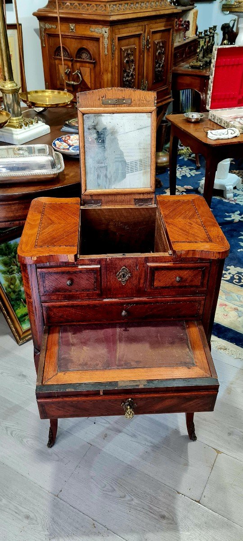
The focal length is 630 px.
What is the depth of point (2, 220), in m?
2.133
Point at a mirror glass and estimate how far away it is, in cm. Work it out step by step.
Pixel: (117, 151)
Edges: (115, 189), (118, 113)
Apparent size = √((118 - 115)² + (189 - 113)²) = 76 px
Real size ≈ 24.6 cm
Depth = focal length · real size / apparent size = 630 · 24.6 / 76 = 203.9 cm
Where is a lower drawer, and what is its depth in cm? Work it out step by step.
Pixel: (137, 399)
Edges: (38, 407), (215, 399)
Apparent size = √((215 - 38)² + (407 - 399)²) = 177 px
Real size ≈ 48.9 cm
Depth = focal length · real size / apparent size = 630 · 48.9 / 177 = 174.1 cm
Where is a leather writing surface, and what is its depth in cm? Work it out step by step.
Pixel: (123, 346)
Edges: (59, 349), (188, 344)
Apparent size = √((188 - 59)² + (349 - 344)²) = 129 px
Real size ≈ 37.5 cm
Depth = focal length · real size / apparent size = 630 · 37.5 / 129 = 183.1 cm
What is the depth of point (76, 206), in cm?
201.8
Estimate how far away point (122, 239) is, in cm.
214.6
